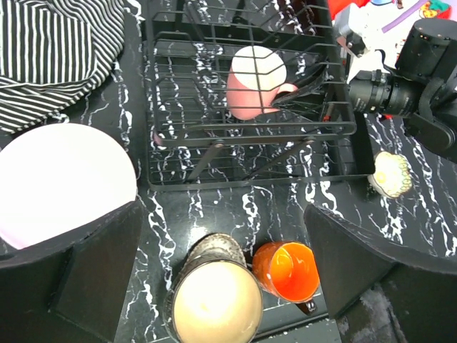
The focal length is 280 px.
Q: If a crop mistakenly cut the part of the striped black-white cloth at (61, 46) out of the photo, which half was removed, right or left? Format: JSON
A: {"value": "left"}
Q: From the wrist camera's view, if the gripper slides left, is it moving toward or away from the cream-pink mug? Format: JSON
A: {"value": "away from"}
